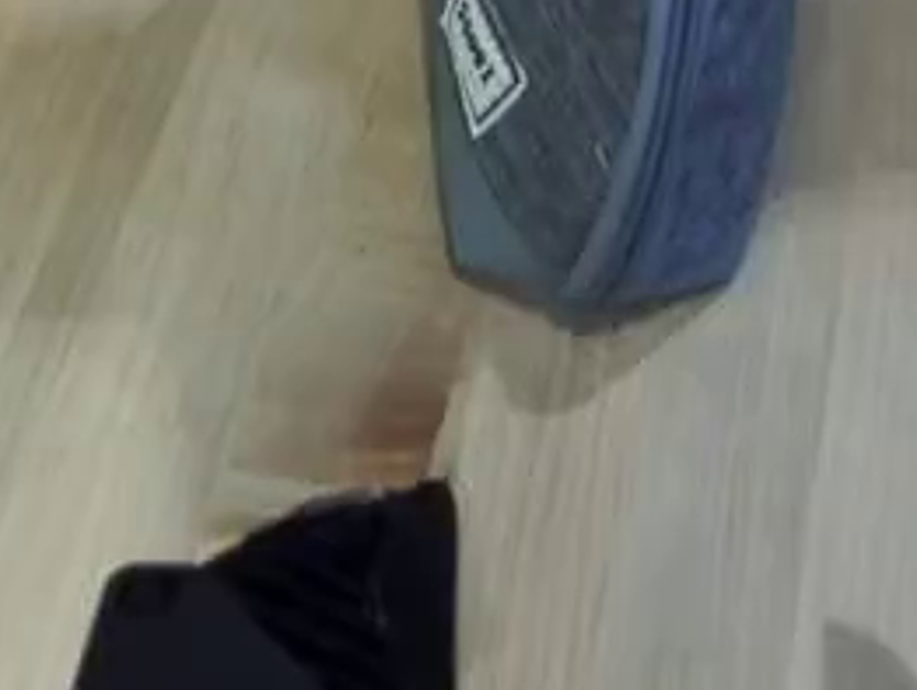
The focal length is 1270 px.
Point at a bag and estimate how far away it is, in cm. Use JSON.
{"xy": [603, 36], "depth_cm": 26.7}
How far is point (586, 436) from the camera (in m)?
0.310
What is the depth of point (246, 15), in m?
0.352
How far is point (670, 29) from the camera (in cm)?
25.7
